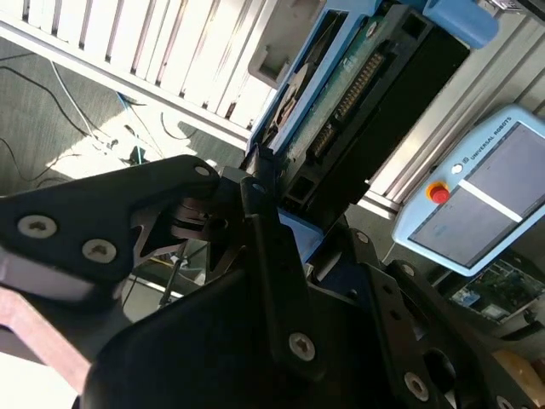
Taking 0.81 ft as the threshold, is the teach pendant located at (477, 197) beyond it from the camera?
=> Yes
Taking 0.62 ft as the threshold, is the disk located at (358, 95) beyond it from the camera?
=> No
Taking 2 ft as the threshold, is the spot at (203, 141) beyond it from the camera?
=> Yes
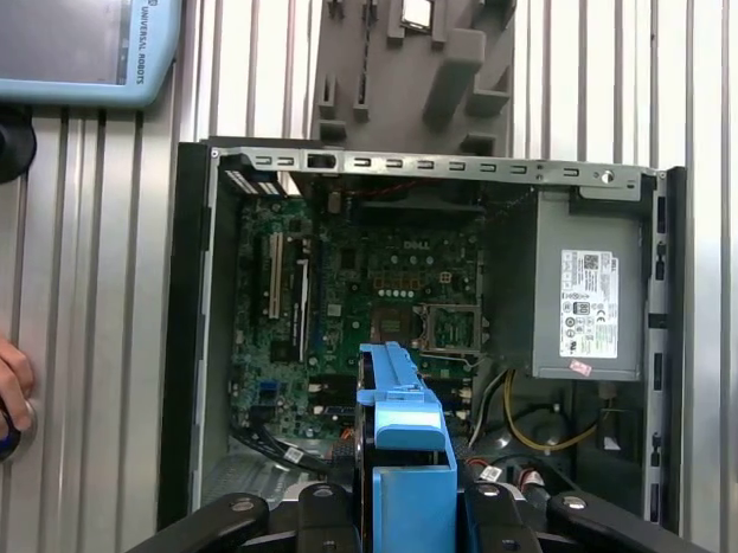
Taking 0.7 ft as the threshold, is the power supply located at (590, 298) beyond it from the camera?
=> Yes
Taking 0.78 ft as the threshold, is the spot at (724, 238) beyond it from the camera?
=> Yes
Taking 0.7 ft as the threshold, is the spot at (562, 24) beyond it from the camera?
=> Yes
